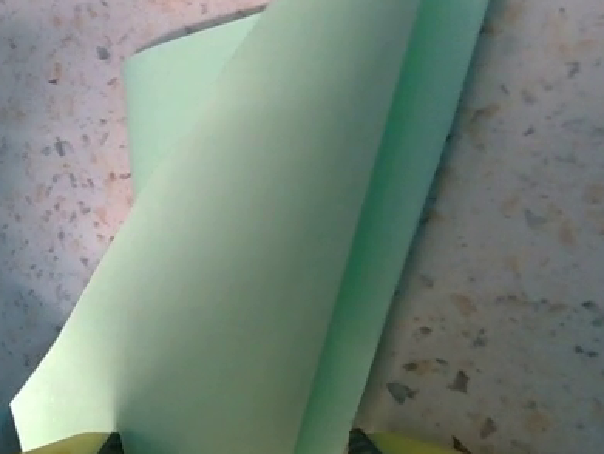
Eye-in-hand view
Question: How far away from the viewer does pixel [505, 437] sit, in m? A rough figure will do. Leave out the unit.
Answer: 0.09

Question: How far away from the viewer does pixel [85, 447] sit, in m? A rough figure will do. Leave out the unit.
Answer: 0.08

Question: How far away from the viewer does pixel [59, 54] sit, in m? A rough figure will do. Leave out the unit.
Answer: 0.14

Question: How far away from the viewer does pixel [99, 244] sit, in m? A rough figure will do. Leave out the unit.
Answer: 0.14

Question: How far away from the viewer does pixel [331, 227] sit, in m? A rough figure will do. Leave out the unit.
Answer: 0.08

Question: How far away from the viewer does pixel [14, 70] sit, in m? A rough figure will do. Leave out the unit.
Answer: 0.15

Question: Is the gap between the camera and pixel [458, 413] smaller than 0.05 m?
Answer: no

